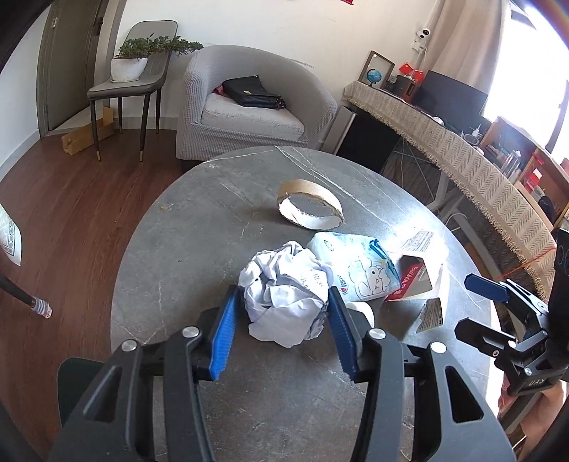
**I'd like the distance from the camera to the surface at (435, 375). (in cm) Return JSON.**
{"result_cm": 4.8}

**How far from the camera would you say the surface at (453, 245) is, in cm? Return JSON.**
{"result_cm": 29.6}

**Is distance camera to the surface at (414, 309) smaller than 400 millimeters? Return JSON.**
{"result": true}

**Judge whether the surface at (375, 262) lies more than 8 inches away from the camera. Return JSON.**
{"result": false}

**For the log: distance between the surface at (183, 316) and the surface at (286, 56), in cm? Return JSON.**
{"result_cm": 157.1}

